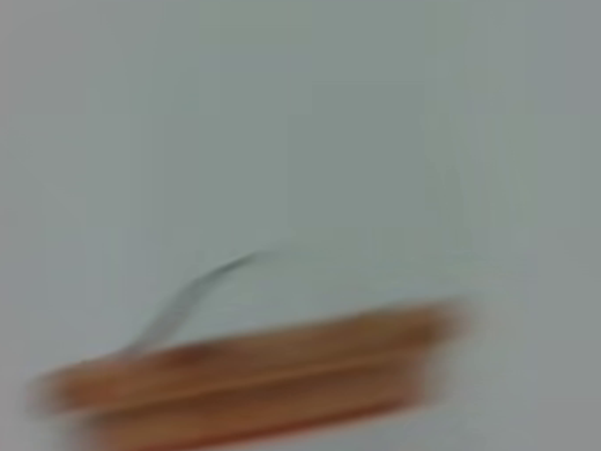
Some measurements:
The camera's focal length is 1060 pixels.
Between point (115,118) and the wooden stand located at (261,381), which is further from where the shot was taken?
A) the wooden stand located at (261,381)
B) point (115,118)

B)

Can you estimate how far point (459,388) is from the wooden stand located at (261,381)?
A) 0.6 inches
B) 1.1 inches
C) 2.0 inches
D) 3.5 inches

D)

Could you estimate how far point (386,159) is from the camera?
A) 15.1 inches
B) 31.6 inches
C) 65.9 inches
D) 137.5 inches

A)

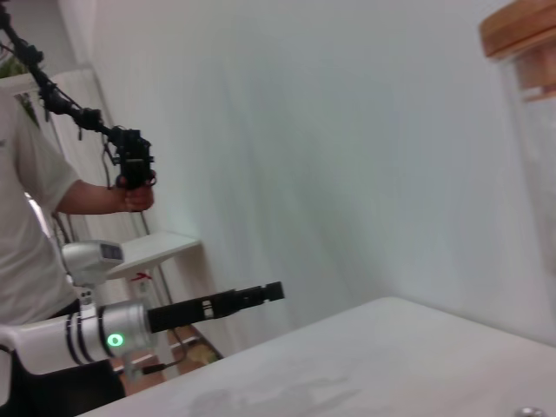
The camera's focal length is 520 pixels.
Between the person located at (35,218) and point (256,368), which is further from where the shot was taken?
A) the person located at (35,218)
B) point (256,368)

A)

Can you estimate how far the table located at (391,356) is from point (239,73)?
A) 45.2 inches
B) 30.6 inches

B)

Could you estimate how far the table located at (391,356) is from the camera?
A) 15.9 inches
B) 29.7 inches
C) 55.8 inches
D) 104.6 inches

B)

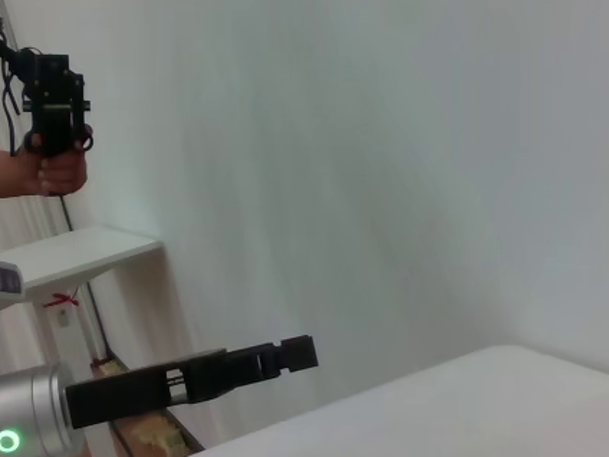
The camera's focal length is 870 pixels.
Between point (171,255) and point (252,188), which is further from where the shot was taken?
A) point (171,255)
B) point (252,188)

A)

Can you estimate how far point (171,255) is from point (277,45)?
A) 22.4 inches
B) 33.1 inches
C) 48.9 inches

B)

Could you estimate how far point (246,30) is from the camera?
A) 48.8 inches
B) 29.9 inches

A)

